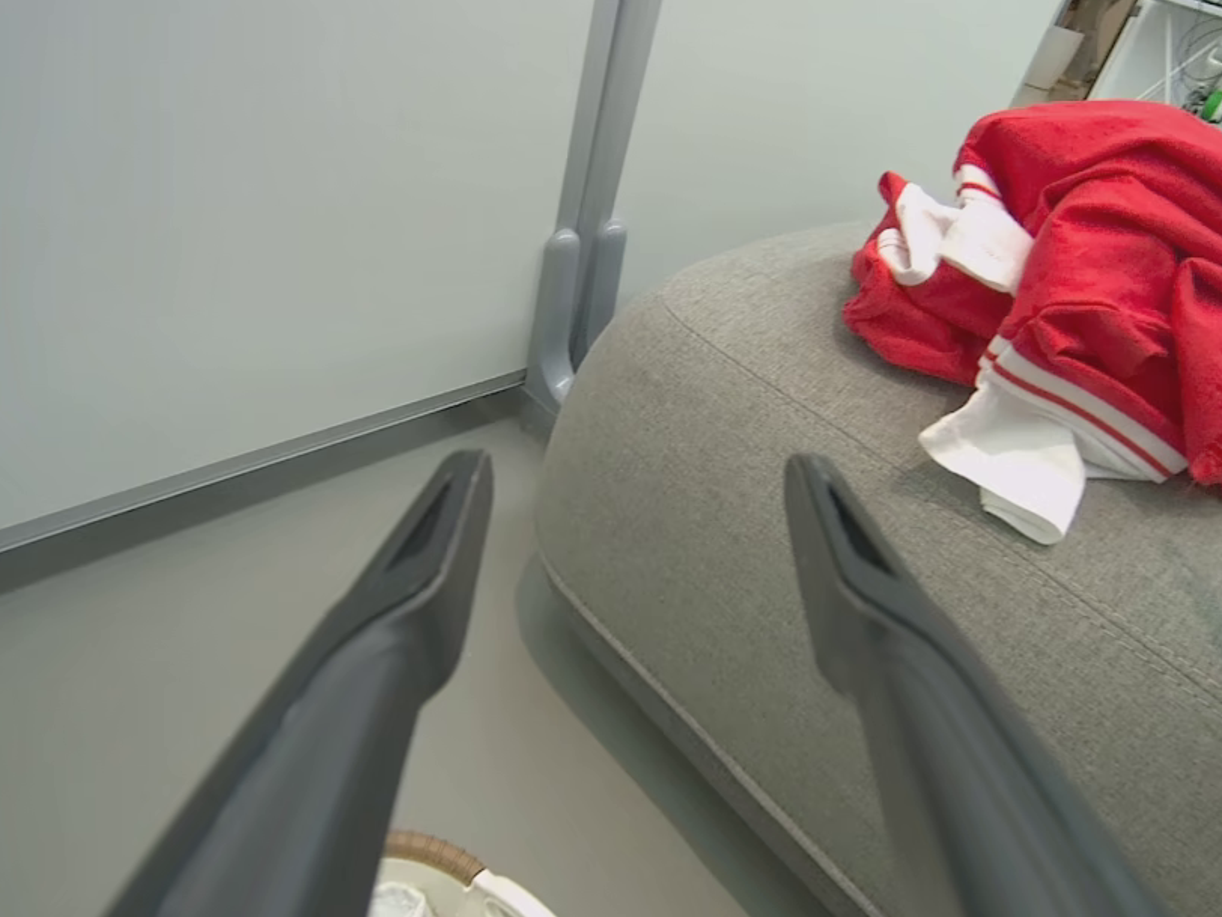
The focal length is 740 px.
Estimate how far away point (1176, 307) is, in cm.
30.1
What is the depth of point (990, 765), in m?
0.06
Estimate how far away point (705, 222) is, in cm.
85.9
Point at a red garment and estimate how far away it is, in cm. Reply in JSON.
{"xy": [1188, 273], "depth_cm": 30.2}
